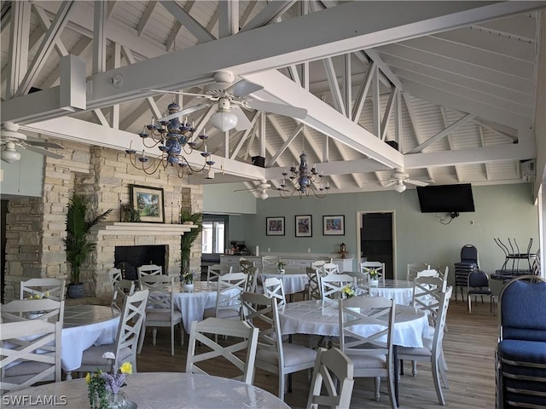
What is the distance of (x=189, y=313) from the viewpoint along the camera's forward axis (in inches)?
220

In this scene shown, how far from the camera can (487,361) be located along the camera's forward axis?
5121 mm

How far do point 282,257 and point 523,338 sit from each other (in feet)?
29.4

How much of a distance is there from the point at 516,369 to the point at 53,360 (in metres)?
3.17

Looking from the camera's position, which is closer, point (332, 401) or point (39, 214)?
point (332, 401)

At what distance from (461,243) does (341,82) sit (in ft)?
16.9

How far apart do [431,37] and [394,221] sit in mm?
6840

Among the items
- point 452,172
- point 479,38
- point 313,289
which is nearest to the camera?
point 479,38

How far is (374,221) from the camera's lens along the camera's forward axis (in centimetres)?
1306

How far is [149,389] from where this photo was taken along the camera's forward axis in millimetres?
2145

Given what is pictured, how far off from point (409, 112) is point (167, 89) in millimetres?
6075

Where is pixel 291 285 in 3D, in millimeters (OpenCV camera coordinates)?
(342, 1503, 7910)

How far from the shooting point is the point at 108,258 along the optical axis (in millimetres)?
7785

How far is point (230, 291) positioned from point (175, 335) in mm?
1265

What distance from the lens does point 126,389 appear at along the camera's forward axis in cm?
214

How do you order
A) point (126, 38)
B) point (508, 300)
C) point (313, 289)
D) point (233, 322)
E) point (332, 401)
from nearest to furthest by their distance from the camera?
point (332, 401), point (233, 322), point (508, 300), point (126, 38), point (313, 289)

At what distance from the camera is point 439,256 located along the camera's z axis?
10586 millimetres

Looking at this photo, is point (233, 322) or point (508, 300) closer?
point (233, 322)

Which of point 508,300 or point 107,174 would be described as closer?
point 508,300

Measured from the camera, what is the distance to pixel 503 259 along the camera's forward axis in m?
9.88

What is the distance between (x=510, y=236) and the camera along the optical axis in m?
9.85

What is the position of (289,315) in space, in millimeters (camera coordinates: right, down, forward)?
(160, 1069, 4074)

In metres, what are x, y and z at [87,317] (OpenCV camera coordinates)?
(-1.73, 1.05, 3.95)
